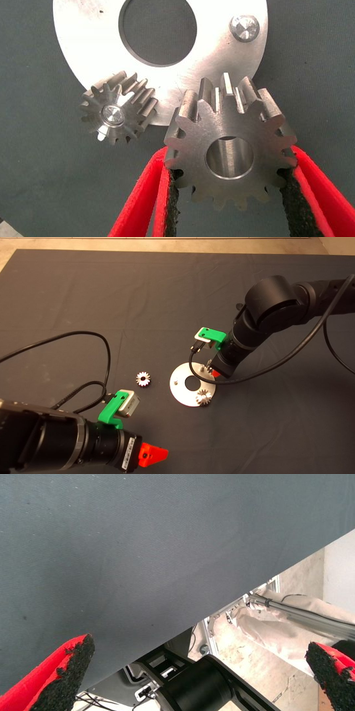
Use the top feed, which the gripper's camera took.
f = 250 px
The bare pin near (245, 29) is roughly 1.7 centimeters across.
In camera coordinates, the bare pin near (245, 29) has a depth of 14.6 centimeters.
